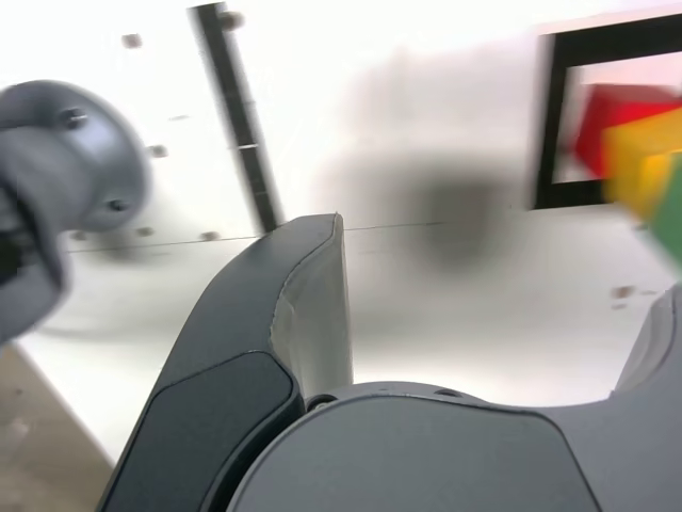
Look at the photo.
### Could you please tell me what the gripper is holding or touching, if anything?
The gripper doesn't appear to be holding anything.

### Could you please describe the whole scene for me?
A grey robotic gripper is seen over a white surface with a black strip and a black outlined shape on it. Red, yellow and green blocks are at the right edge, partly out of view. A rounded grey piece of equipment stands on the left.

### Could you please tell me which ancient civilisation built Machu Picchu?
Machu Picchu was built by the Inca in the fifteenth century.

### Let me know the depth of the yellow cube @ 639,160. Round it.
18cm

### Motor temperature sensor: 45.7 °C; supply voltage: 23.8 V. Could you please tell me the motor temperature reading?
45.7 °C

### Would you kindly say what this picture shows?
It shows a close view from a robot's gripper over a white tabletop, with some colourful blocks off to one side.

